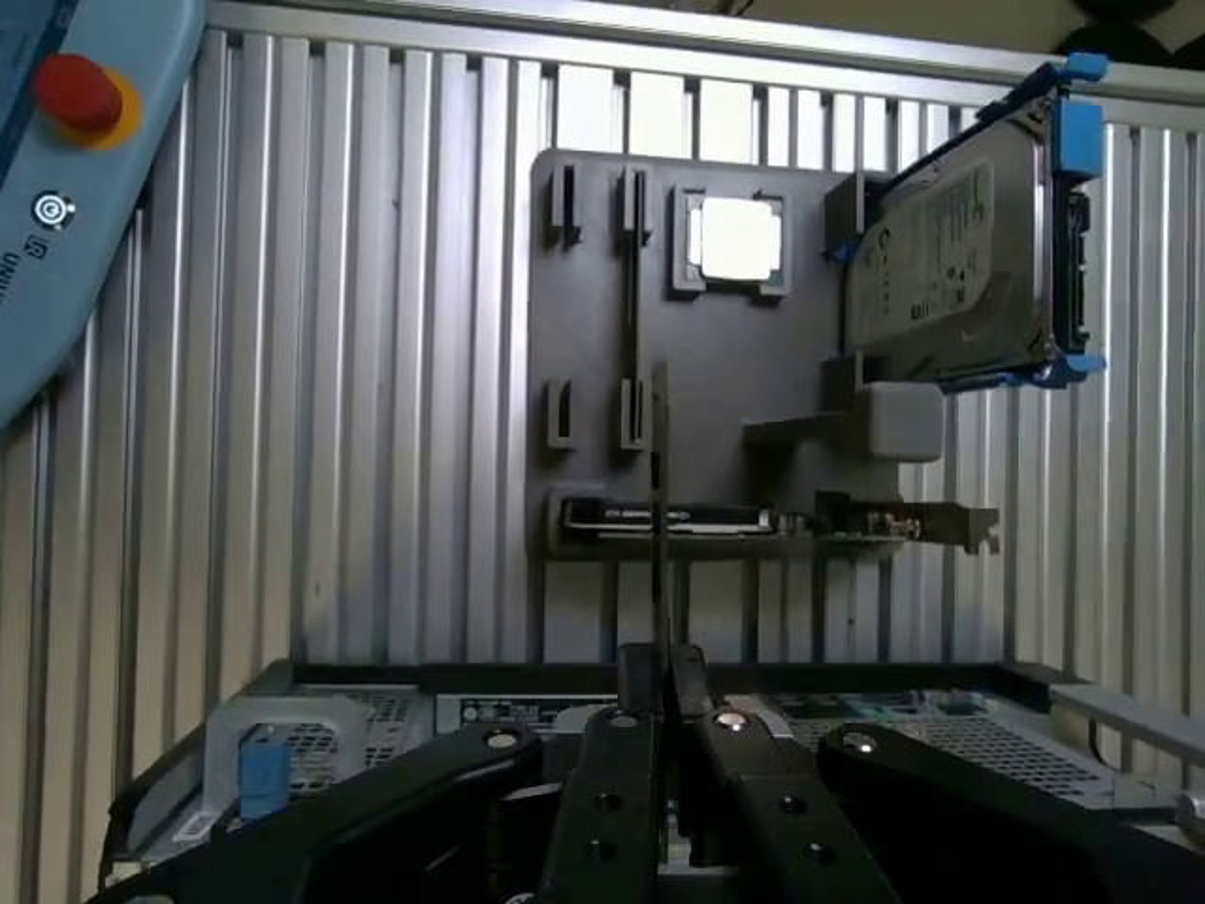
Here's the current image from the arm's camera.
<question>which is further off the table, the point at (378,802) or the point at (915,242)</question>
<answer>It's the point at (378,802).</answer>
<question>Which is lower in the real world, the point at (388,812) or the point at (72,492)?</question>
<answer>The point at (72,492) is lower.</answer>
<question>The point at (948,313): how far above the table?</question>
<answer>Its height is 11.0 cm.</answer>
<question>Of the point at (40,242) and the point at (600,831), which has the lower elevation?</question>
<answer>The point at (40,242) is lower.</answer>
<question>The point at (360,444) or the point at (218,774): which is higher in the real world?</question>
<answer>The point at (218,774) is higher.</answer>
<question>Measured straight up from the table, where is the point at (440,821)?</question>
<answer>It's 30.1 cm up.</answer>
